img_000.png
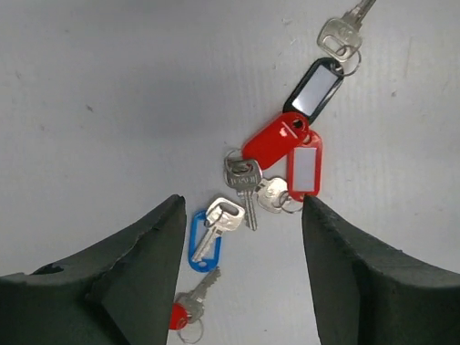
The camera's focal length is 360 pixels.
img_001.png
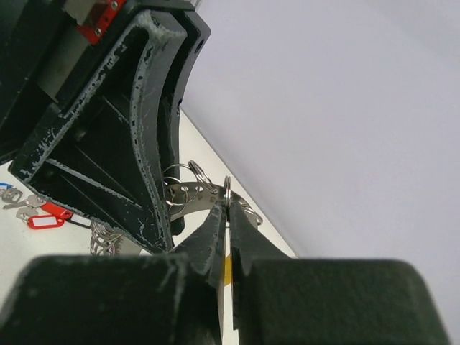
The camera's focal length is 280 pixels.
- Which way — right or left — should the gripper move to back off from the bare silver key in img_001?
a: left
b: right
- b
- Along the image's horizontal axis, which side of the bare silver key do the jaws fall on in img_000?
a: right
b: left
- b
